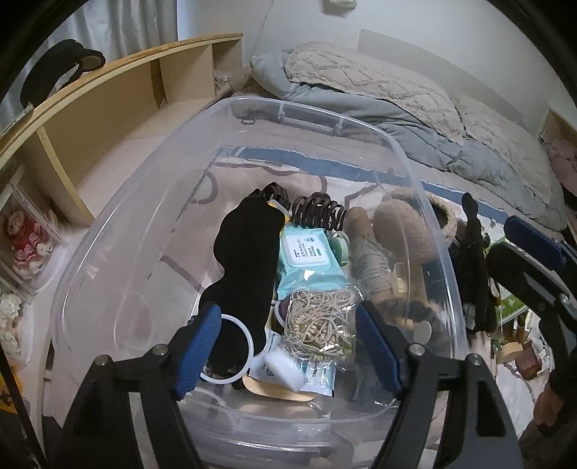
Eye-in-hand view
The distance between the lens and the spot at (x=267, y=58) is 509 millimeters.
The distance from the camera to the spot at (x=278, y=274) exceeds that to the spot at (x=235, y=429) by 113 millimeters.
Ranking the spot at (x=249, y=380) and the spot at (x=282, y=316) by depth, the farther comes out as the spot at (x=282, y=316).
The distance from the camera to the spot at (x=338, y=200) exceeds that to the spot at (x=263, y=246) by 158 millimeters.
